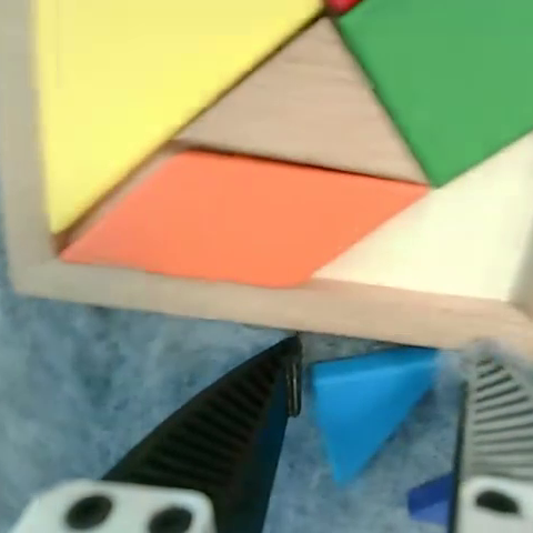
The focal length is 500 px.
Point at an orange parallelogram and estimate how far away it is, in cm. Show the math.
Pixel: (234, 217)
Endpoints: (237, 282), (252, 158)
Size in pixels = sqrt((252 - 237)^2 + (282 - 158)^2) = 125 px
Physical size ≈ 2.7 cm
Distance = focal length * physical size / size in pixels = 500 * 2.7 / 125 = 10.8 cm
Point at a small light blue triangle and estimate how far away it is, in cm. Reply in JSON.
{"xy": [356, 406], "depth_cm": 12.1}
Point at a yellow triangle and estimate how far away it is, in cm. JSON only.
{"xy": [157, 78], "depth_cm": 9.0}
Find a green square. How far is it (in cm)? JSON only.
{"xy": [480, 67], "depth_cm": 8.8}
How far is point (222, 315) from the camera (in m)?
0.112
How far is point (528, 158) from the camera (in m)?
0.100
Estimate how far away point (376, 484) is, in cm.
14.2
